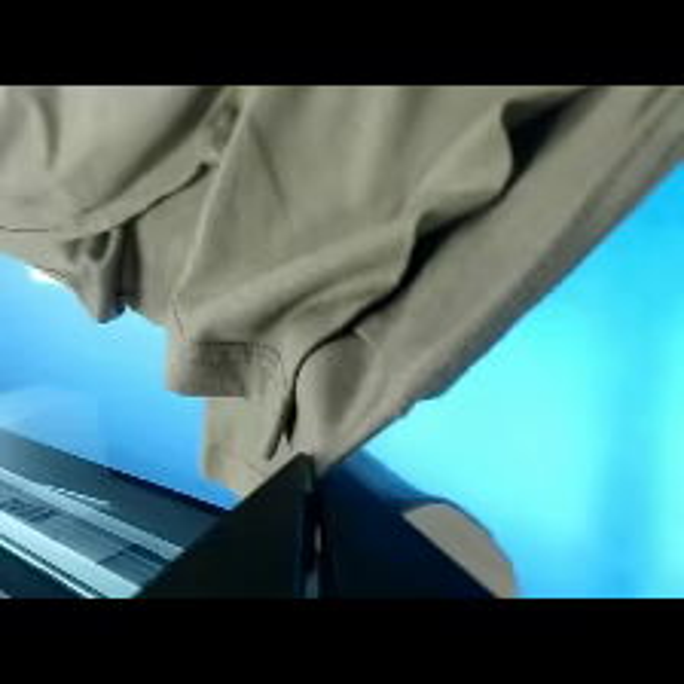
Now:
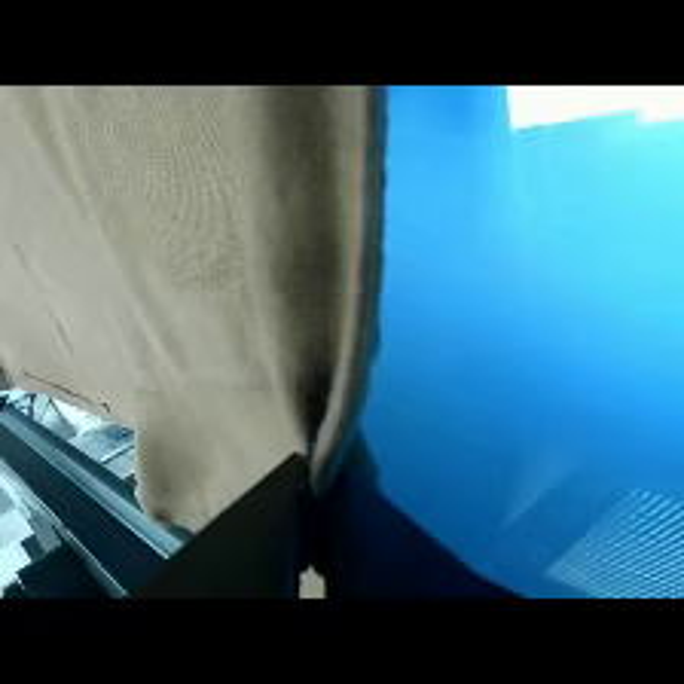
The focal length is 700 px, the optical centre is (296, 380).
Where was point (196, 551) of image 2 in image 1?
on the gripper
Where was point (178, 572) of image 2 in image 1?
on the gripper
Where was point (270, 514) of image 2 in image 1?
on the gripper
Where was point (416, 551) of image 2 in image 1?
on the gripper
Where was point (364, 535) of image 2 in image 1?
on the gripper
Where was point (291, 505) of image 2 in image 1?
on the gripper
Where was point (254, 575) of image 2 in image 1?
on the gripper
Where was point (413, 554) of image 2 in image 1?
on the gripper
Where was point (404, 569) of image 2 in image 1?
on the gripper
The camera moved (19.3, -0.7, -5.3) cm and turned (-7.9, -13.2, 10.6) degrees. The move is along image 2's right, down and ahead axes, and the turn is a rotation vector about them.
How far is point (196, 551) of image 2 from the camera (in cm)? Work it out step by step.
In image 1: it moves with the camera, so can't triangulate
Depth: about 11.3 cm
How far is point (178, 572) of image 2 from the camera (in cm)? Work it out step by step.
In image 1: it moves with the camera, so can't triangulate
Depth: about 10.6 cm
